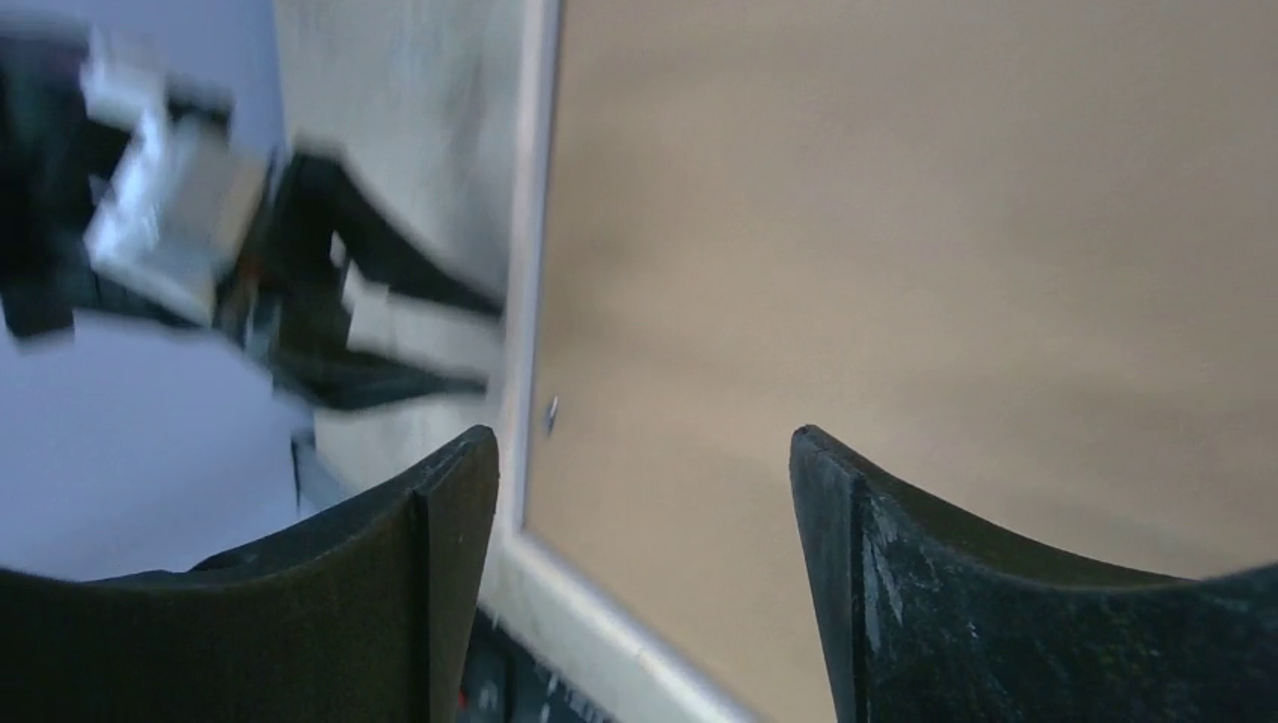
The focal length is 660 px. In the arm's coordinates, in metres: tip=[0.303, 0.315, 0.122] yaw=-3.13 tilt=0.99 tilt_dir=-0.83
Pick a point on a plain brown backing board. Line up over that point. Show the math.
Plain brown backing board: pixel (912, 225)
Going straight down, the gripper lands at: (872, 368)
Offset right in the picture: about 0.011 m
Offset up in the picture: about 0.048 m
Picture right, in the arm's axes = (cos(yaw), sin(yaw)) = (cos(-3.13), sin(-3.13)) = (-1.000, -0.012)
Picture up, in the arm's axes = (-sin(yaw), cos(yaw)) = (0.012, -1.000)
Move = offset right * picture right + offset up * picture up = 0.011 * (-1.000, -0.012) + 0.048 * (0.012, -1.000) = (-0.010, -0.048) m
Goal = tip + move = (0.303, 0.315) + (-0.010, -0.048) = (0.293, 0.267) m
Length of the move = sqrt((-0.010)^2 + (-0.048)^2) = 0.049 m
Lined up to begin with (within 0.02 m)? 0.049 >= 0.02, so no
